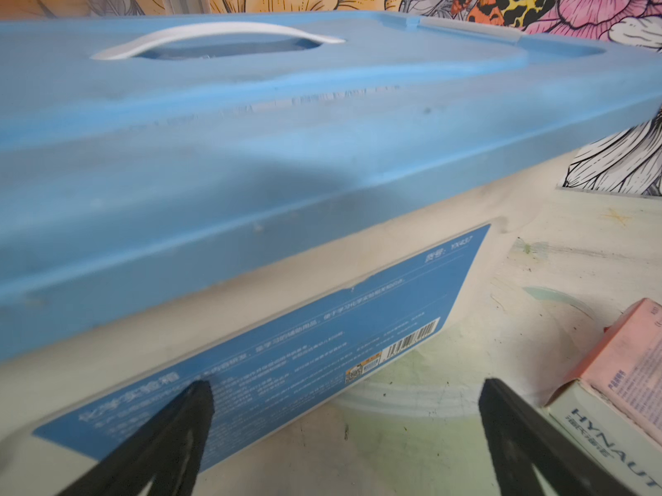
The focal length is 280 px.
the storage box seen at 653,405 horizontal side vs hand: Right
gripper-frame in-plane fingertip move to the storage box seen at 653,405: Right 0.163 m, then down 0.053 m
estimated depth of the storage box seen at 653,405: 0.149 m
